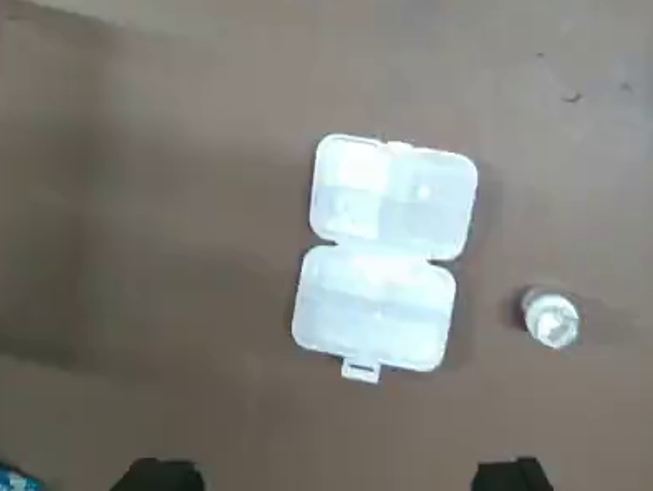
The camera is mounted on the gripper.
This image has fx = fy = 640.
Prompt: For the log: distance between pixel x=527, y=362 and pixel x=615, y=473? In cm, please. Roughly is fine.
Response: About 11 cm apart.

Prompt: What's the spatial distance between pixel x=622, y=402 and pixel x=449, y=297? In cm, please. Roughly is fine.
Response: About 15 cm.

Prompt: How far is pixel x=382, y=332 to pixel x=580, y=448? In cm, please. Roughly is fine.
Response: That's roughly 18 cm.

Prompt: How far back from the lens is pixel x=622, y=402? In cm, please. Roughly is fine.
Response: The depth is 45 cm.

